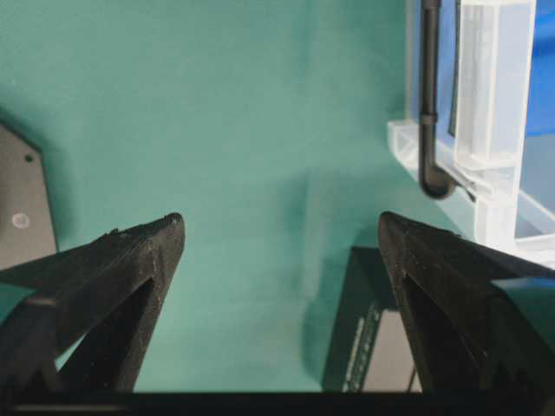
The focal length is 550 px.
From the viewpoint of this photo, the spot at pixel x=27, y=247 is 392mm away.
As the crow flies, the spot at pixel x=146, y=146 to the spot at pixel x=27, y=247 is 112mm.
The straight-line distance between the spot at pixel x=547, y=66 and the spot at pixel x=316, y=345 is 278mm.
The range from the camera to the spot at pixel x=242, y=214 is 411mm.
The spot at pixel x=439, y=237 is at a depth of 132mm.
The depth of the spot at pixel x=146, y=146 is 382mm.
